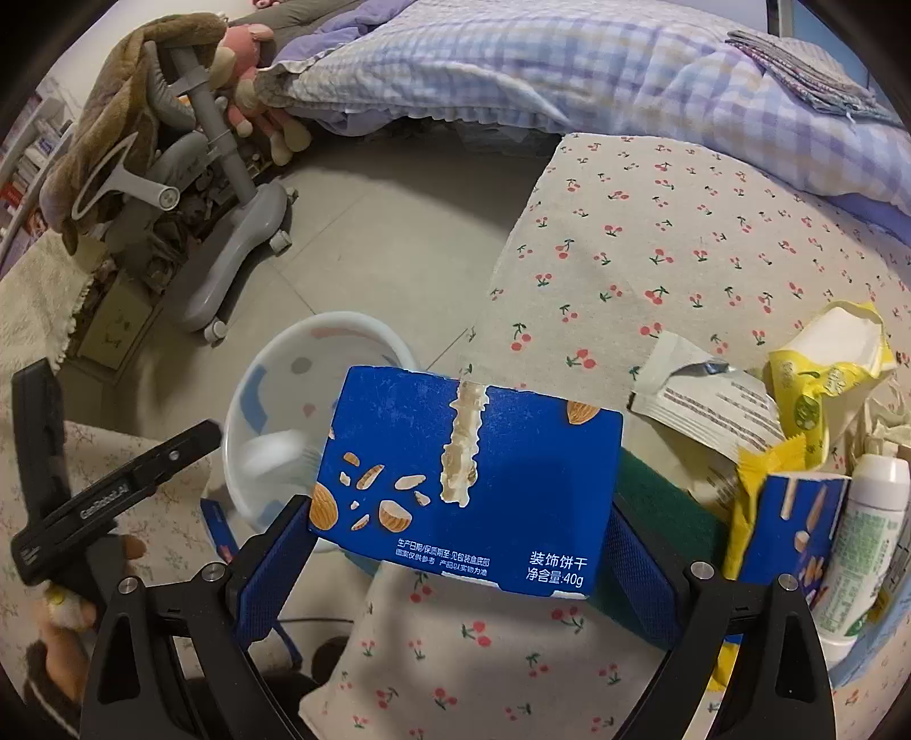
how far is the torn white wrapper from the camera along each axis (x right, y down, z forward)? give three numbers in meters.
(0.112, -0.001, 0.130)
